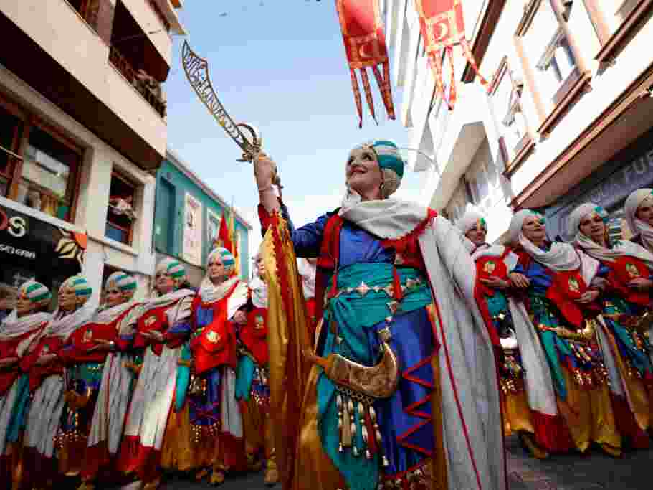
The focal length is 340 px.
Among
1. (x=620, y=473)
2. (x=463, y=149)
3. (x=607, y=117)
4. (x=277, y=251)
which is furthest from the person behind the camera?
(x=463, y=149)

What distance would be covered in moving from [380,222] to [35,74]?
8.82m

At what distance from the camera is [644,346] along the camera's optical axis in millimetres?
3144

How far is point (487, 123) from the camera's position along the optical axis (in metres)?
9.85

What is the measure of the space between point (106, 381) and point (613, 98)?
760 cm

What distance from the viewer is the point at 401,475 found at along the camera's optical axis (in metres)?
1.25

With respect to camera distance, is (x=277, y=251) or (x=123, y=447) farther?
(x=123, y=447)

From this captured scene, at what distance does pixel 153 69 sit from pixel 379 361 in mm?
13446

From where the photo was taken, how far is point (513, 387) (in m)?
3.20

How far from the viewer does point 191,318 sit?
3.56 m

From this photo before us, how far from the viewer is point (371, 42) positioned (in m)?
8.45

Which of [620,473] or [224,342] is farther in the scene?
[224,342]

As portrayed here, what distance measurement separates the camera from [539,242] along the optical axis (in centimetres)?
344

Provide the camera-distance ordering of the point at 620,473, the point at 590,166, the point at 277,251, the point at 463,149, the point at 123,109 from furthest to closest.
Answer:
the point at 463,149, the point at 123,109, the point at 590,166, the point at 620,473, the point at 277,251

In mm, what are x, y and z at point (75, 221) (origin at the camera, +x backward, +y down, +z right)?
(-8131, -562, -5970)

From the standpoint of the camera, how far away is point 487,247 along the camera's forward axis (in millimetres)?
3566

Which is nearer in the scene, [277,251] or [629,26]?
[277,251]

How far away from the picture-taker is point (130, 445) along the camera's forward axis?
3149 millimetres

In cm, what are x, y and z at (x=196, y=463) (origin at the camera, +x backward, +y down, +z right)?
(-311, 199, -118)

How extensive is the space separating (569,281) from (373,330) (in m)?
2.59

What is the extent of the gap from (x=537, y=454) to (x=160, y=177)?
13.2 m

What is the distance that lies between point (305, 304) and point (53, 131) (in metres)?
9.18

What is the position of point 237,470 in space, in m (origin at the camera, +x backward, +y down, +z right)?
(-3.13, 2.07, -0.82)
